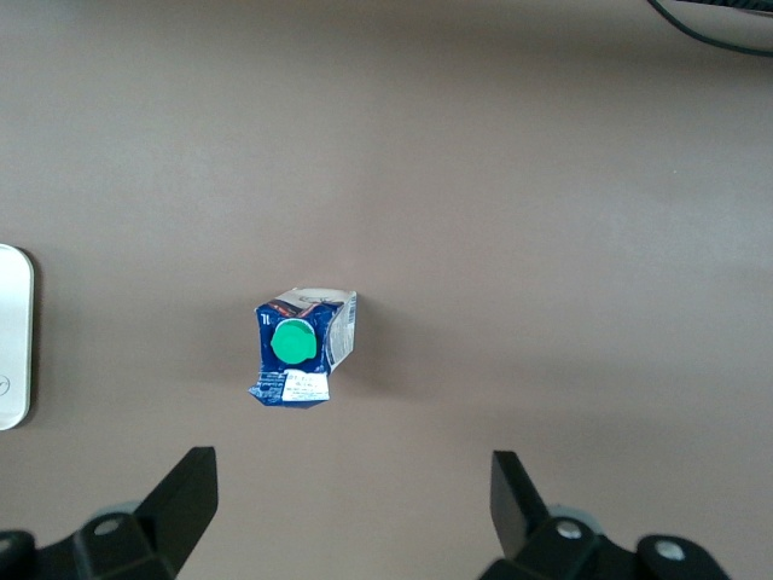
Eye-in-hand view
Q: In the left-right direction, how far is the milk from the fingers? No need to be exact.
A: left by 6 centimeters
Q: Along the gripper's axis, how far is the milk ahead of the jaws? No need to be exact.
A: 18 centimeters
